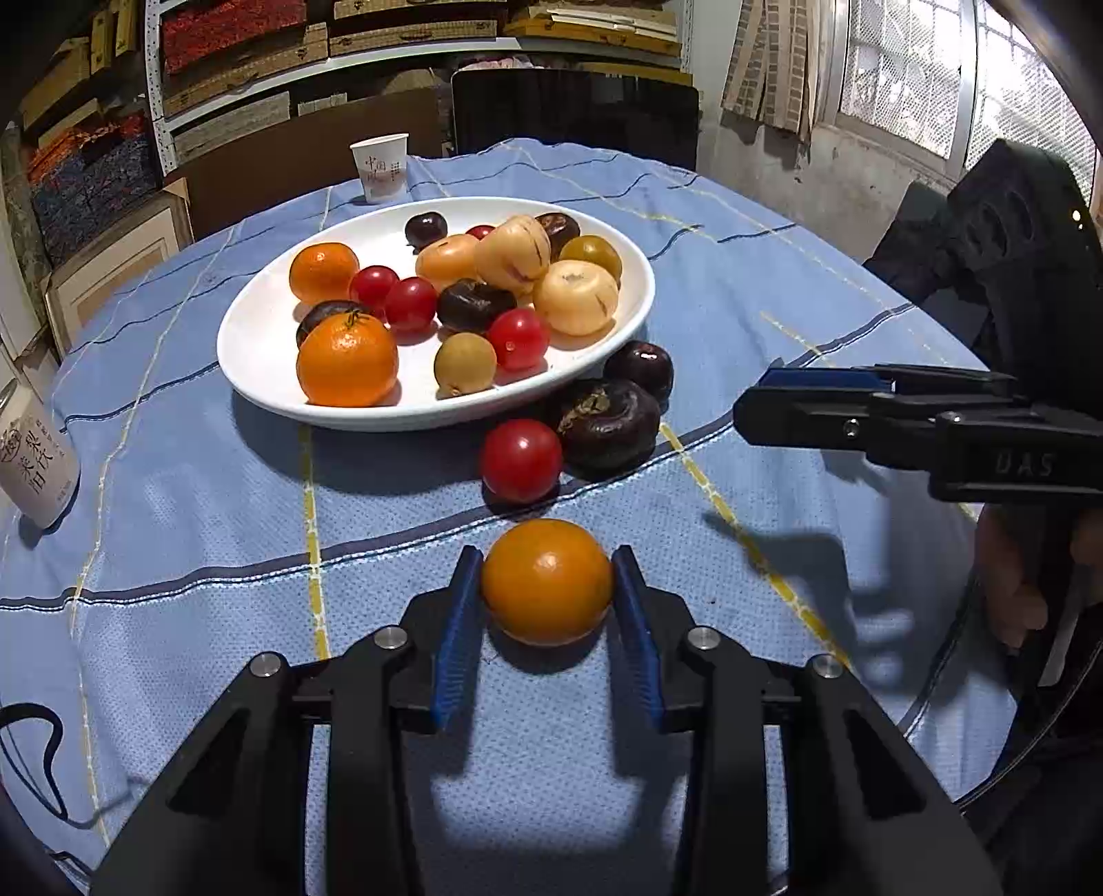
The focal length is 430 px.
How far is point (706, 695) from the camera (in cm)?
6.3
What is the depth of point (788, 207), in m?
1.198
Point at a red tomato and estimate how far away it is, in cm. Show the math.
Position in the image: (521, 460)
Edge pixels: (521, 419), (521, 506)
Apparent span = 506 − 419 = 87 px
True span ≈ 3.1 cm
Depth = focal length × true span / apparent span = 430 × 3.1 / 87 = 15.3 cm
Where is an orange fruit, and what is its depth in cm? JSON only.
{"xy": [547, 583], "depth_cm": 10.5}
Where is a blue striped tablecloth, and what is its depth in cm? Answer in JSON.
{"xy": [206, 523], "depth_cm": 14.5}
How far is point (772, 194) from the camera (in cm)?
122.5
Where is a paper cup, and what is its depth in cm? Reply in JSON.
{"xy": [379, 165], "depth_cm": 38.6}
